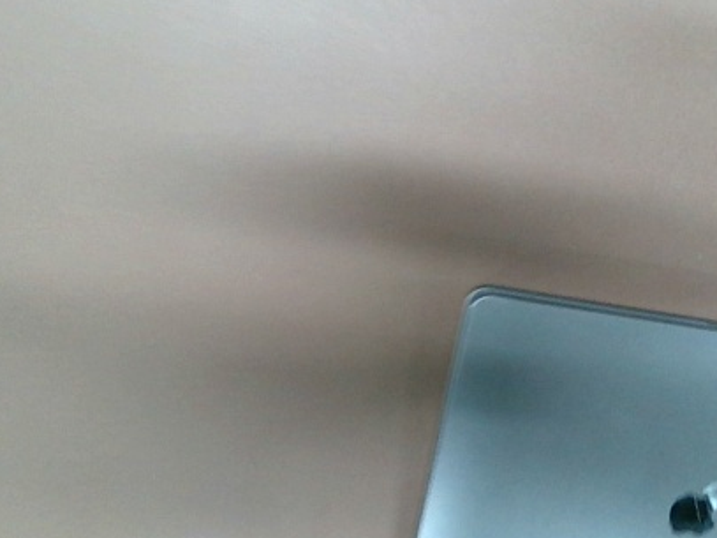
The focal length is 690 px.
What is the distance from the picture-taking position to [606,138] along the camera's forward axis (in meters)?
0.311

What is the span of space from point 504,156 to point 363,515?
0.682 ft

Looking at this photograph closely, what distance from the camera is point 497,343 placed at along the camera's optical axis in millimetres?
334

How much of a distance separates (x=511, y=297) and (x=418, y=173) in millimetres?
75

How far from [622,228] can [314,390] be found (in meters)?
0.173

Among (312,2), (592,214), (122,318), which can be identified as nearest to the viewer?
(312,2)

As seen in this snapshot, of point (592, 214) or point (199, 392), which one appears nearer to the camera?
point (592, 214)

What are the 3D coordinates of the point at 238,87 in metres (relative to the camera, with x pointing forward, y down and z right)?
(0.310, -0.078, -0.051)

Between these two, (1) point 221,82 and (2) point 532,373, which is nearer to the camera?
(1) point 221,82

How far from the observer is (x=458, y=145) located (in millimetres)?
314

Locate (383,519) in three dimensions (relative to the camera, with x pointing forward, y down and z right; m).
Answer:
(0.372, 0.140, 0.014)

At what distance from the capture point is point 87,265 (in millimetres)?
335

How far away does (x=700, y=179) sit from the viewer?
31.4 centimetres

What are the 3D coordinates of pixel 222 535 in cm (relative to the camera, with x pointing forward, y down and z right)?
(37.7, 14.9, -7.6)

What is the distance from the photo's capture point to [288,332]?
0.342 metres

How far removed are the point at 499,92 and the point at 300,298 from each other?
13.3cm

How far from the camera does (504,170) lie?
0.316 meters

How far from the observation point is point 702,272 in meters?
0.327

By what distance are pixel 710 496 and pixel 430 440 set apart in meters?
0.163

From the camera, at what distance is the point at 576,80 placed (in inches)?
11.97

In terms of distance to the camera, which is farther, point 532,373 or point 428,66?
point 532,373

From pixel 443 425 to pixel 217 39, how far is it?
210mm

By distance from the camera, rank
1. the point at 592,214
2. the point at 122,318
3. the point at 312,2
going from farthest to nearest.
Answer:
1. the point at 122,318
2. the point at 592,214
3. the point at 312,2
